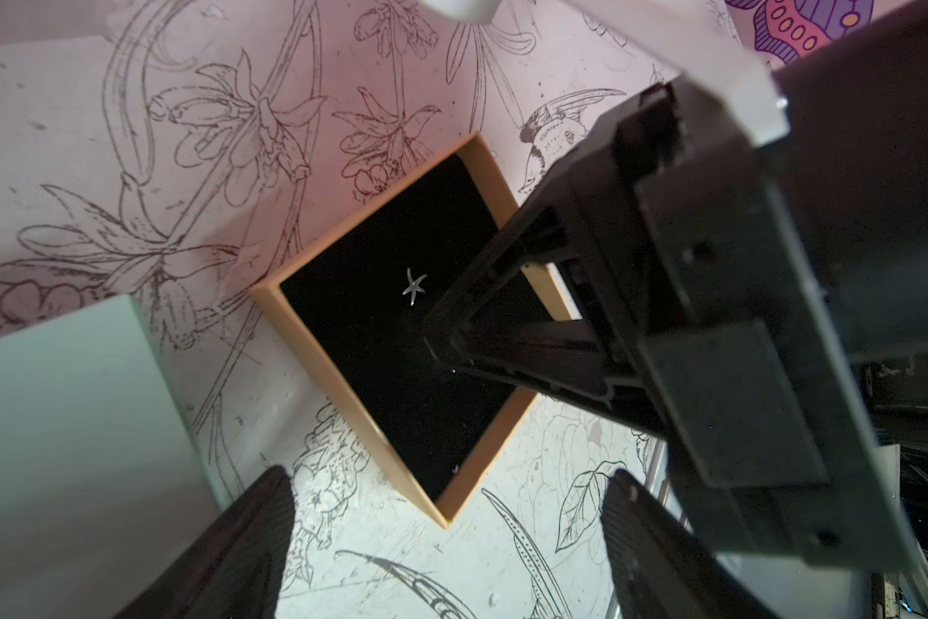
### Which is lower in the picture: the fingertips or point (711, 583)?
point (711, 583)

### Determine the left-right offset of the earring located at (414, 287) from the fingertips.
1.3 cm left

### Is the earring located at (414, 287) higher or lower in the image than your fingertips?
higher

